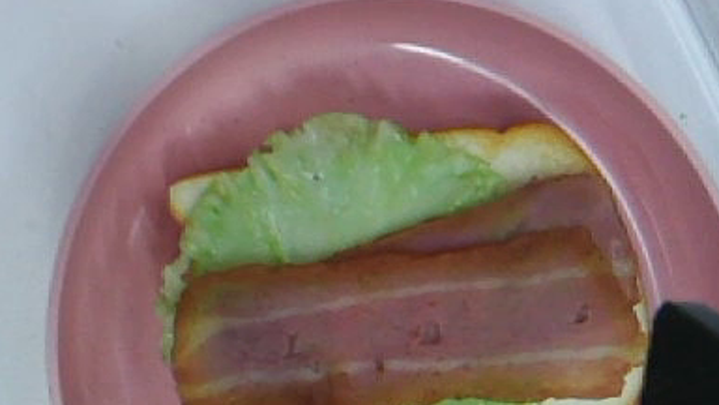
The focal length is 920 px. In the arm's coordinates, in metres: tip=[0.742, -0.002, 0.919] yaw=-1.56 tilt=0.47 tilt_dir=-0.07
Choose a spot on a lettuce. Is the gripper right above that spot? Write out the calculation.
Lettuce: pixel (334, 182)
Going straight down, the gripper lands at: (245, 295)
Error right in the picture ≈ 0.026 m
Error up in the picture ≈ 0.033 m
Picture right, in the arm's axes = (cos(yaw), sin(yaw)) = (cos(-1.56), sin(-1.56)) = (0.011, -1.000)
Picture up, in the arm's axes = (-sin(yaw), cos(yaw)) = (1.000, 0.011)
Move = error right · picture right + error up · picture up = 0.026 · (0.011, -1.000) + 0.033 · (1.000, 0.011) = (0.033, -0.026) m
New position = tip + move = (0.742, -0.002) + (0.033, -0.026) = (0.775, -0.028) m
Length of the move = √(0.033² + (-0.026)²) = 0.042 m
Lined up (within 0.02 m)? 0.042 ≥ 0.02, so no
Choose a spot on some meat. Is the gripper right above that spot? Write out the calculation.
Meat: pixel (343, 340)
Going straight down, the gripper lands at: (245, 295)
Error right in the picture ≈ 0.028 m
Error up in the picture ≈ -0.012 m
Picture right, in the arm's axes = (cos(yaw), sin(yaw)) = (cos(-1.56), sin(-1.56)) = (0.011, -1.000)
Picture up, in the arm's axes = (-sin(yaw), cos(yaw)) = (1.000, 0.011)
Move = error right · picture right + error up · picture up = 0.028 · (0.011, -1.000) + (-0.012) · (1.000, 0.011) = (-0.012, -0.028) m
New position = tip + move = (0.742, -0.002) + (-0.012, -0.028) = (0.730, -0.030) m
Length of the move = √((-0.012)² + (-0.028)²) = 0.030 m
Lined up (within 0.02 m)? 0.030 ≥ 0.02, so no
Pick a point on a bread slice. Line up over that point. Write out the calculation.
Bread slice: pixel (530, 152)
Going straight down, the gripper lands at: (245, 295)
Error right in the picture ≈ 0.087 m
Error up in the picture ≈ 0.043 m
Picture right, in the arm's axes = (cos(yaw), sin(yaw)) = (cos(-1.56), sin(-1.56)) = (0.011, -1.000)
Picture up, in the arm's axes = (-sin(yaw), cos(yaw)) = (1.000, 0.011)
Move = error right · picture right + error up · picture up = 0.087 · (0.011, -1.000) + 0.043 · (1.000, 0.011) = (0.044, -0.087) m
New position = tip + move = (0.742, -0.002) + (0.044, -0.087) = (0.786, -0.089) m
Length of the move = √(0.044² + (-0.087)²) = 0.097 m
Lined up before moving (within 0.02 m)? 0.097 ≥ 0.02, so no
